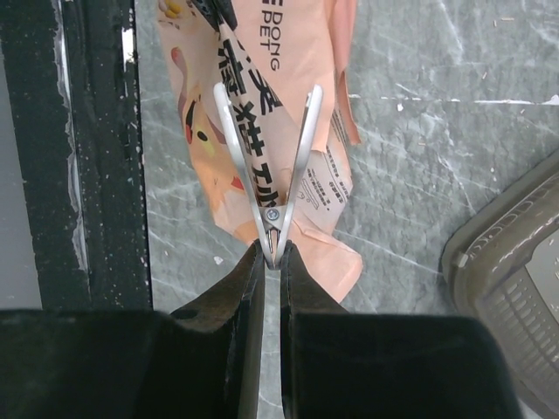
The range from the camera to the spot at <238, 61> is 16.6 cm.
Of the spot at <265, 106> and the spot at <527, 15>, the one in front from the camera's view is the spot at <265, 106>.
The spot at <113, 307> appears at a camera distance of 37.2 cm.
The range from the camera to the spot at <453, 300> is 32.4 cm.
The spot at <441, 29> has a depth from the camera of 32.7 cm.
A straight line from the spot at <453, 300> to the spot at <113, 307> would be 35.1 cm long.
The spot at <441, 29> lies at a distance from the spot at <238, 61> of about 25.6 cm.
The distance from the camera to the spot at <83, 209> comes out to 34.7 cm.
